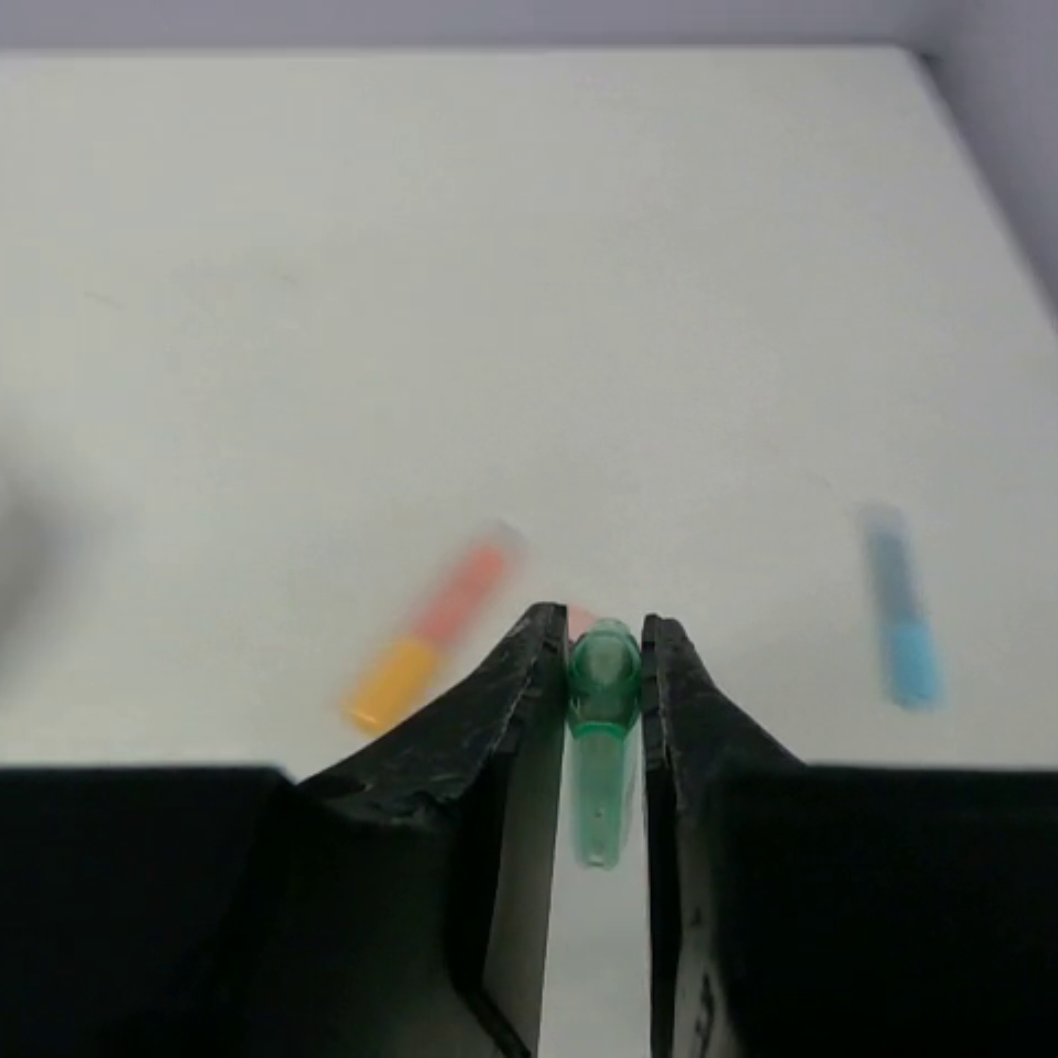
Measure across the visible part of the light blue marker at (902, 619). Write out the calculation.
Real size ≈ 12.0 cm
Edge pixels: (885, 507), (916, 708)
Size in the image = √((916 - 885)² + (708 - 507)²) = 203 px
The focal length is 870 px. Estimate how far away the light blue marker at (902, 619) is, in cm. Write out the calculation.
Distance = focal length × real size / size in the image = 870 × 12.0 / 203 = 51.4 cm
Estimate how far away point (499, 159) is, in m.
0.509
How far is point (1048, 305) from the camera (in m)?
0.645
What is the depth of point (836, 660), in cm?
47.6
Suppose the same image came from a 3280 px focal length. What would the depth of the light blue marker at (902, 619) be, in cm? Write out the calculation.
Distance = focal length × real size / size in the image = 3280 × 12.0 / 203 = 193.9 cm
